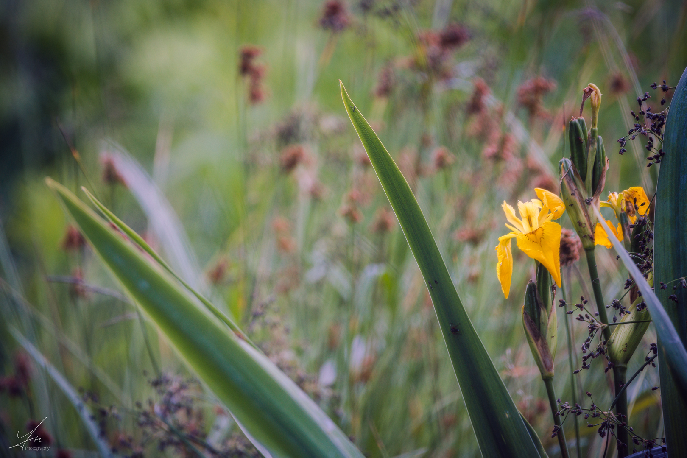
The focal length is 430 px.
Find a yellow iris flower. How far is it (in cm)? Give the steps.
Position in the image: (532, 235)
Edge pixels: (506, 297), (551, 193)
Span in the image = √((551 − 506)² + (297 − 193)²) = 113 px
Real span ≈ 7.5 cm
Distance = focal length × real span ÷ span in the image = 430 × 7.5 ÷ 113 = 28.5 cm
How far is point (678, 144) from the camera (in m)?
0.263
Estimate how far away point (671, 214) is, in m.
0.262
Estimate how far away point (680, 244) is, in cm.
25.8
